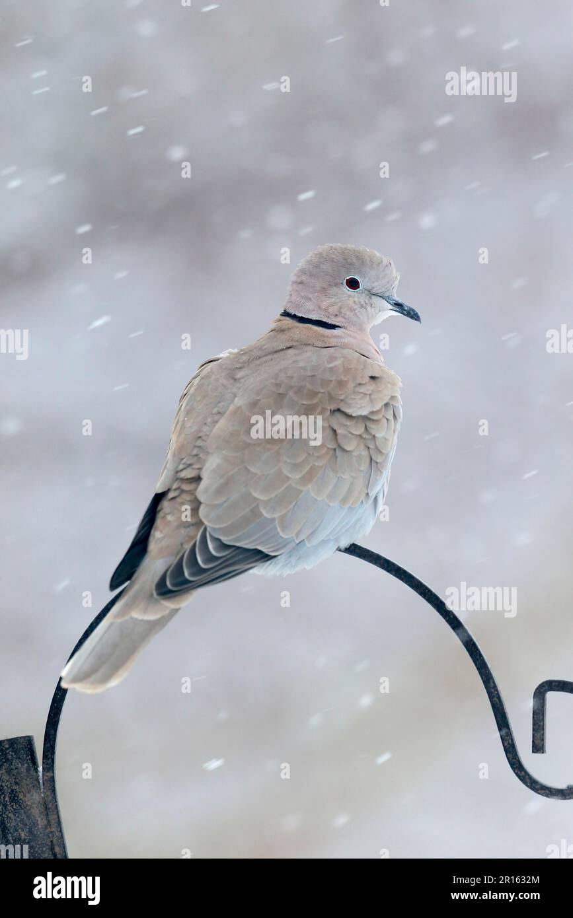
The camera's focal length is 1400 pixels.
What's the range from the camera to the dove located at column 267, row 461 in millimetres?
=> 693 mm
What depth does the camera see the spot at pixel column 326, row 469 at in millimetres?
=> 715 mm
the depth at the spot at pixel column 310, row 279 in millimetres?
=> 783 mm
